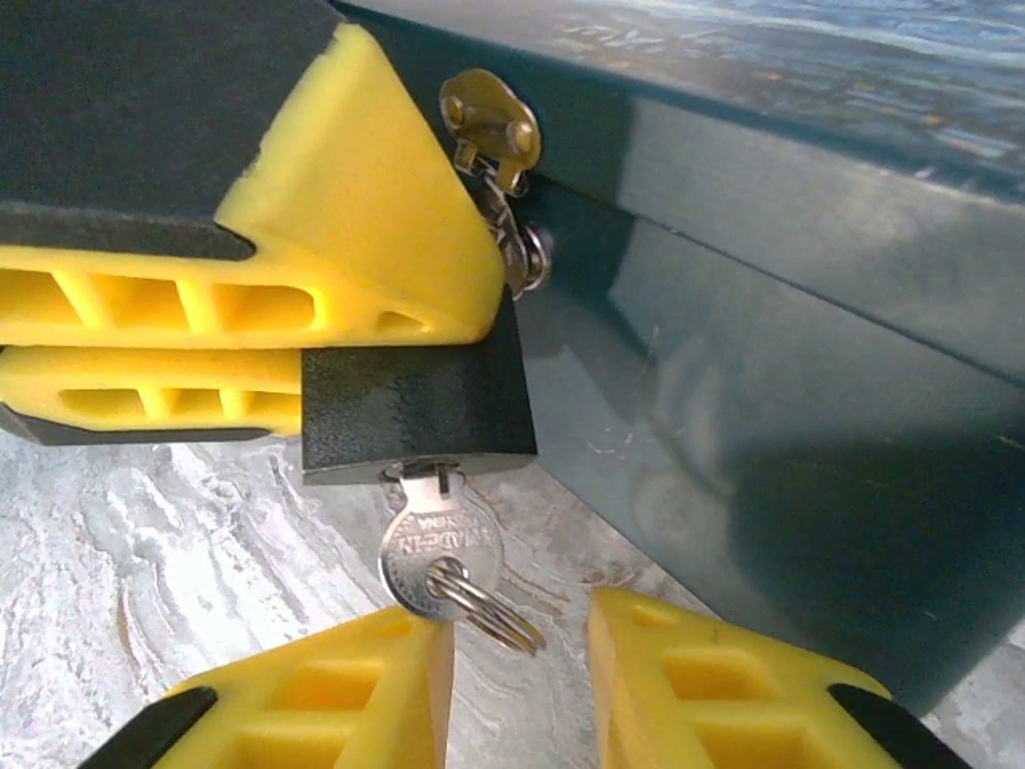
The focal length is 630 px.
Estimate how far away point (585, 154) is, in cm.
8.1
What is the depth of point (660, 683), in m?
0.065
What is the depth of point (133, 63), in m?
0.061
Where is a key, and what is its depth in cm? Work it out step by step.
Pixel: (442, 556)
Endpoints: (392, 595), (502, 550)
Size in the image = sqrt((502 - 392)^2 + (595 - 550)^2) = 119 px
Physical size: about 1.5 cm
Depth = focal length * physical size / size in the image = 630 * 1.5 / 119 = 7.9 cm
